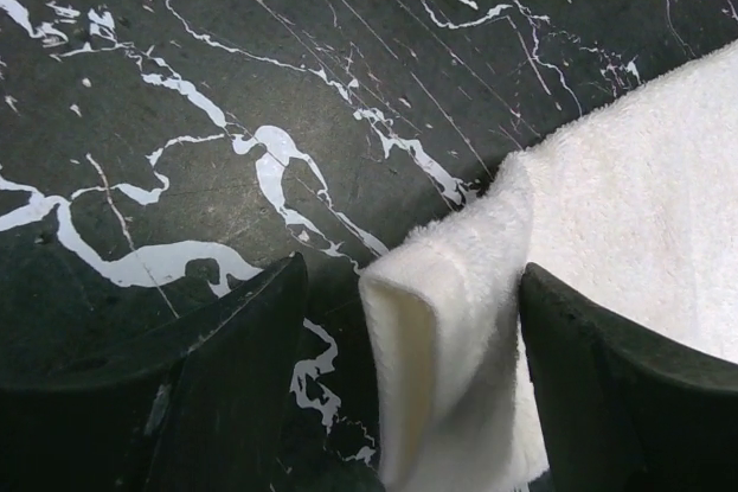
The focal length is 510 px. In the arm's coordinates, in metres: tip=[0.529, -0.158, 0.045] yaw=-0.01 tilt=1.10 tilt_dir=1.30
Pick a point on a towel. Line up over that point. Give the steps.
Towel: at (713, 204)
Spot straight below the gripper: (410, 277)
Gap right in the image ≈ 0.164 m
Gap up in the image ≈ 0.037 m
Image right, in the arm's axes = (cos(yaw), sin(yaw)) = (cos(-0.01), sin(-0.01)) = (1.000, -0.010)
Image up, in the arm's axes = (-sin(yaw), cos(yaw)) = (0.010, 1.000)
Move = gap right · image right + gap up · image up = 0.164 · (1.000, -0.010) + 0.037 · (0.010, 1.000) = (0.164, 0.035) m
Goal = tip + move = (0.529, -0.158) + (0.164, 0.035) = (0.693, -0.123) m
Length of the move = √(0.164² + 0.035²) = 0.168 m
Lined up before moving (within 0.02 m)? 0.168 ≥ 0.02, so no
